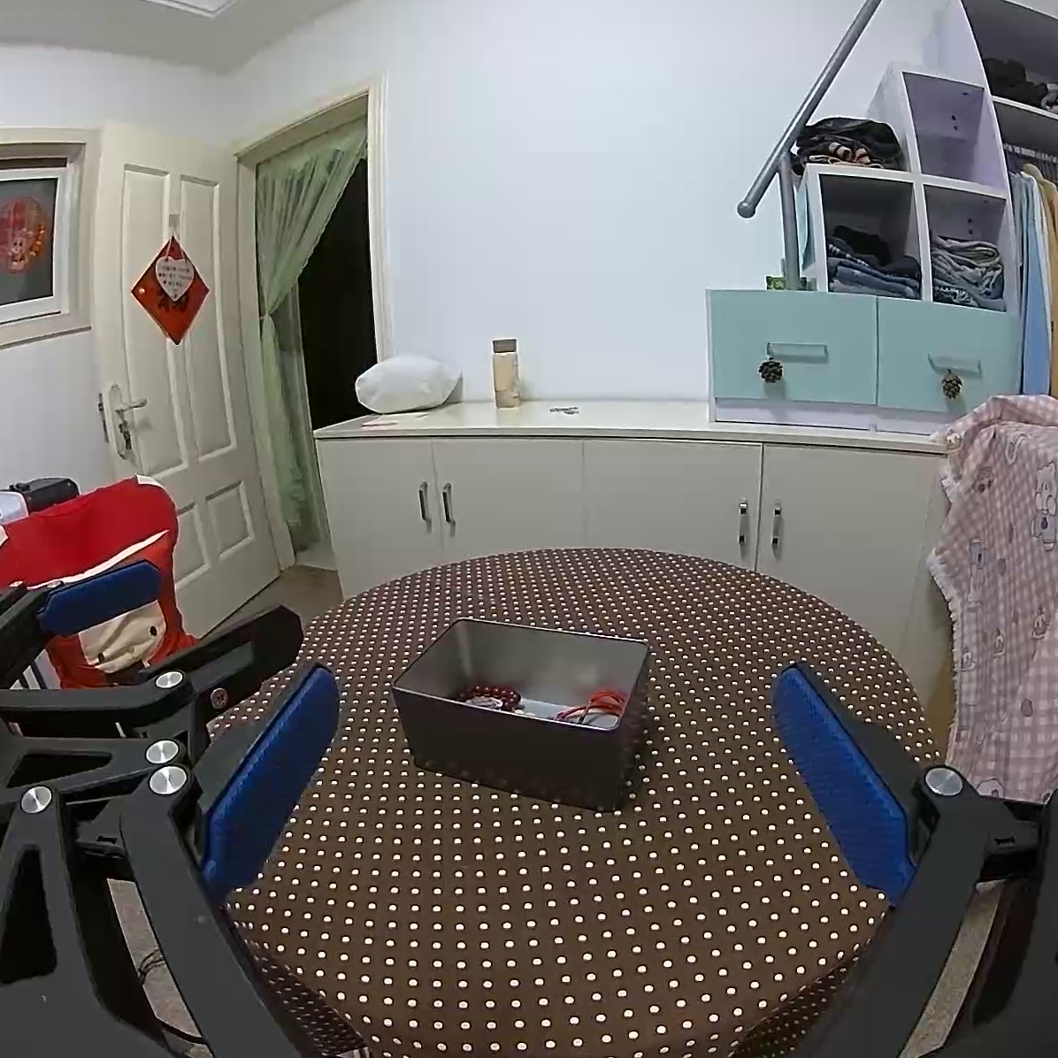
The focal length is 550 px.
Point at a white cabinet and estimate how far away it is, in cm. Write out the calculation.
Pixel: (627, 497)
Edge pixels: (583, 485), (746, 504)
Size in the image = √((746 - 583)² + (504 - 485)²) = 164 px
Actual size ≈ 34.8 cm
Depth = focal length × actual size / size in the image = 550 × 34.8 / 164 = 116.7 cm
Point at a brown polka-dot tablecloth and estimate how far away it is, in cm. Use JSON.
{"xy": [556, 895], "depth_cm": 23.1}
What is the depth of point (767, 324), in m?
1.023
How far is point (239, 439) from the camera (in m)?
2.043
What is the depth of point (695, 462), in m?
1.077
